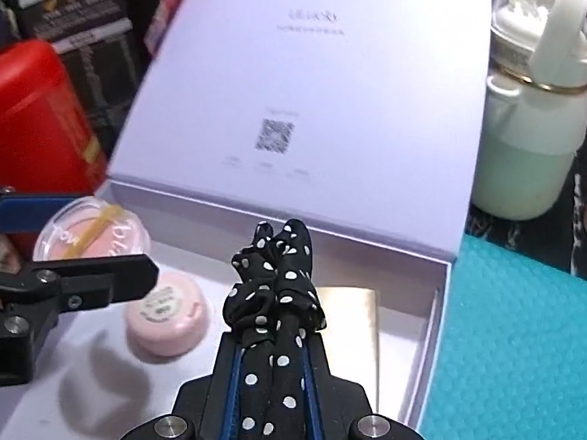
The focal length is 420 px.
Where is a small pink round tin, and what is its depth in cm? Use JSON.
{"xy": [166, 314], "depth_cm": 23.0}
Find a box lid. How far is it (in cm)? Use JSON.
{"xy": [315, 76], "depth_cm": 23.4}
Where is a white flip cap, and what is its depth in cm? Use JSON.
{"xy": [521, 18], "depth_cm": 19.7}
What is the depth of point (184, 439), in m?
0.073
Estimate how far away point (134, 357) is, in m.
0.239
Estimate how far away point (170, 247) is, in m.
0.292
